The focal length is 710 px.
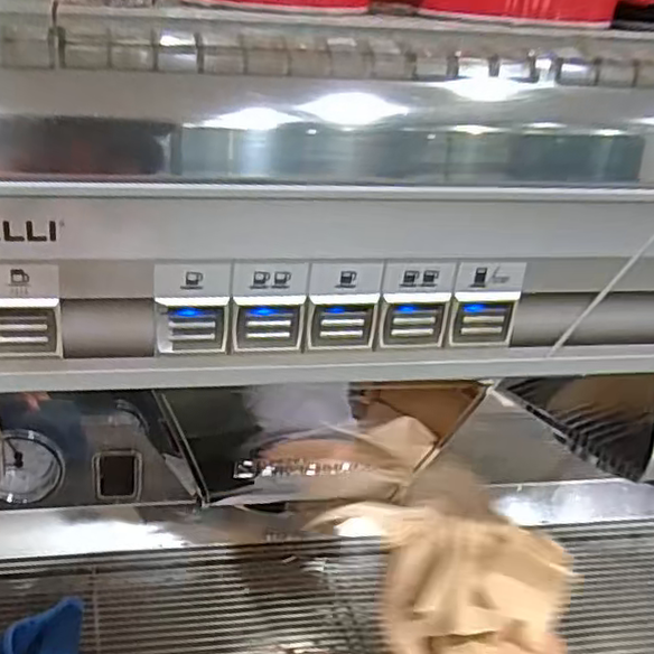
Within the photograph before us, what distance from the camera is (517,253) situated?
312 millimetres

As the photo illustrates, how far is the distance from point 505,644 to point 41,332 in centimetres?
24.3

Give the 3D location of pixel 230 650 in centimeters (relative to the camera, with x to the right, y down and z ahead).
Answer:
(-6.5, 21.9, 44.8)

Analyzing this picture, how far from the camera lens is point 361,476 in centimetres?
36.2

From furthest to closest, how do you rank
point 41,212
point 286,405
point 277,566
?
point 286,405 → point 277,566 → point 41,212

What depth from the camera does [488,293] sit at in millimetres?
312

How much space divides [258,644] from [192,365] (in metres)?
0.27

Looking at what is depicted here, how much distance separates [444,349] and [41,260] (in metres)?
0.17

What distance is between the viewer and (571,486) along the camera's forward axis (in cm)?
59.6

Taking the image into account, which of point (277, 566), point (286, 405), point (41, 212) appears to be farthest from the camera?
point (286, 405)

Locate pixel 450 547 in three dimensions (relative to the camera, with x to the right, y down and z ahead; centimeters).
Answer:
(5.7, 10.6, 34.2)

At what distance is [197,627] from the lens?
1.487 ft

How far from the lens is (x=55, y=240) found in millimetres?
247

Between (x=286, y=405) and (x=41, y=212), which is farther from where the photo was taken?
(x=286, y=405)

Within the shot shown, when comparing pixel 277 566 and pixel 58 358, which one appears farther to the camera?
pixel 277 566

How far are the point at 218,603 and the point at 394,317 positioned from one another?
281 millimetres

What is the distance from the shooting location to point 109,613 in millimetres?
436

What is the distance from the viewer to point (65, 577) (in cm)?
45.6

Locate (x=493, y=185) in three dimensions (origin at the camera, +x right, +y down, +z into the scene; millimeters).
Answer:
(59, -50, 299)

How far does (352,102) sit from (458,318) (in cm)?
9.4

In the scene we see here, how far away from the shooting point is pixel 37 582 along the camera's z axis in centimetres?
44.7
